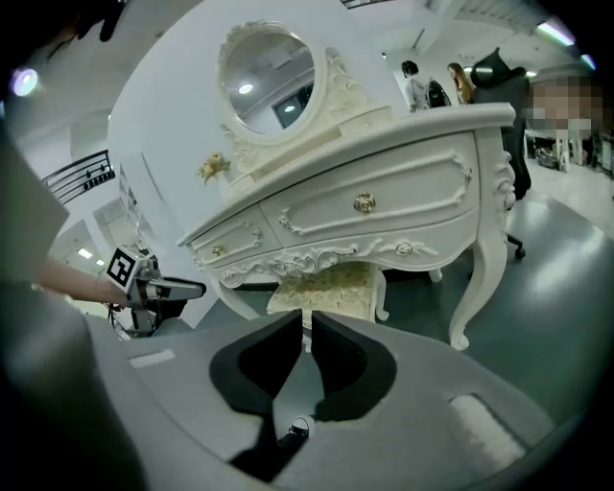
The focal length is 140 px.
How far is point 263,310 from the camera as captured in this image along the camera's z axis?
3.540 feet

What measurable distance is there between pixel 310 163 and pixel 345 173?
5.2 centimetres

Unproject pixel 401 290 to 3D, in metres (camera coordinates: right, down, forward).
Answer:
(0.538, 0.278, 0.723)

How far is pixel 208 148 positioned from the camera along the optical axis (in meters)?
0.660

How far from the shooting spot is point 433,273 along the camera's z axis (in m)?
0.614

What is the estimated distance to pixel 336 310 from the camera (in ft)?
1.137

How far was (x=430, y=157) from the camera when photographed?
13.5cm

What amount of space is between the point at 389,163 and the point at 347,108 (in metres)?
0.444

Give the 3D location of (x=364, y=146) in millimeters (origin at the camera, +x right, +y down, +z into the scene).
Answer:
(71, -120, 156)

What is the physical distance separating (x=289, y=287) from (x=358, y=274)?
241mm

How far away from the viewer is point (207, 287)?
55.21 inches

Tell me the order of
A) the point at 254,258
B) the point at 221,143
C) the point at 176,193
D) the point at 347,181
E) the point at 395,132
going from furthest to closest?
the point at 176,193
the point at 221,143
the point at 254,258
the point at 347,181
the point at 395,132

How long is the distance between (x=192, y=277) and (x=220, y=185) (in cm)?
118.9

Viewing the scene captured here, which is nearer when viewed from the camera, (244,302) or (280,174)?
(280,174)

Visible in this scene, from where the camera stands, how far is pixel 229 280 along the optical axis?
46.6 centimetres

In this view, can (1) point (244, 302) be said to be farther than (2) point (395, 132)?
Yes

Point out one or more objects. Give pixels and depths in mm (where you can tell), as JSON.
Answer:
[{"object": "oval mirror", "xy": [267, 82]}, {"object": "stool", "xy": [326, 285], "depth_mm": 431}]

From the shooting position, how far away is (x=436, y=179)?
14.5cm
